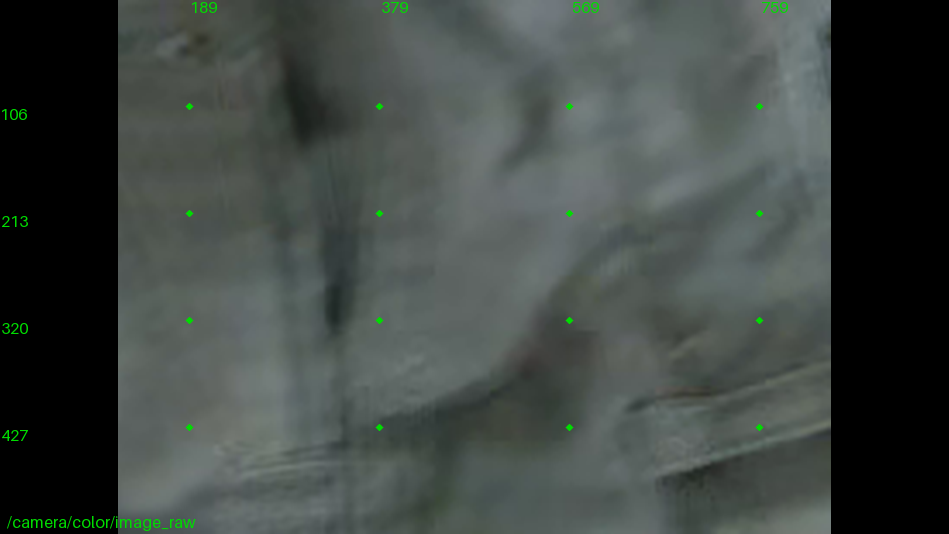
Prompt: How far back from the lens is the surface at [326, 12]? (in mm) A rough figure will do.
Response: 236 millimeters

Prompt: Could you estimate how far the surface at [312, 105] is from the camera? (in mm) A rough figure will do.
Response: 233 millimeters

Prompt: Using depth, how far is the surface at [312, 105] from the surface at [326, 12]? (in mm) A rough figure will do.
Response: 21 millimeters

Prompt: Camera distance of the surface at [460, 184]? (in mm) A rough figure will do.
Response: 235 millimeters

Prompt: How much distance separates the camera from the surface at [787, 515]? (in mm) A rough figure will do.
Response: 236 millimeters

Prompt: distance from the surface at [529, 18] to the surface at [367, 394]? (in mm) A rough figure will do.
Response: 88 millimeters

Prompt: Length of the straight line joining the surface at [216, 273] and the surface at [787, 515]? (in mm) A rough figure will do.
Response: 127 millimeters

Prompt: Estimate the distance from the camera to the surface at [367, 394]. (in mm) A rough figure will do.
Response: 227 millimeters

